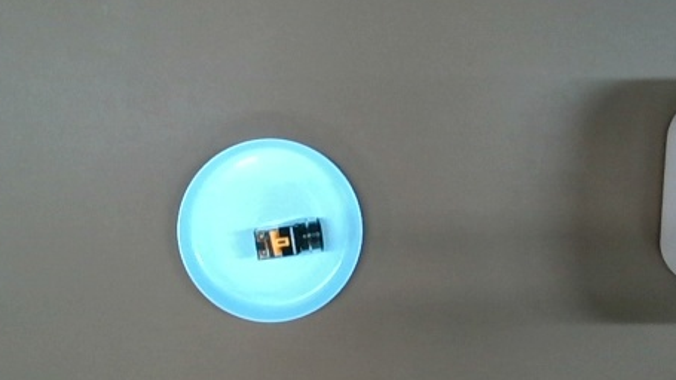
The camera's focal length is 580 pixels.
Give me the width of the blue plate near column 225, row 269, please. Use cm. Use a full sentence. The real-world width of the blue plate near column 225, row 269 is close to 18.7 centimeters.
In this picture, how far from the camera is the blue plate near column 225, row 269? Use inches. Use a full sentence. The camera is separated from the blue plate near column 225, row 269 by 23.5 inches.
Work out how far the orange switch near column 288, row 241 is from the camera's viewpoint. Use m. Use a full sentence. Seen from the camera, the orange switch near column 288, row 241 lies at a depth of 0.563 meters.
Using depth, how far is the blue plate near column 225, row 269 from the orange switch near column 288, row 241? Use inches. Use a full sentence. The vector from the blue plate near column 225, row 269 to the orange switch near column 288, row 241 has a length of 3.2 inches.
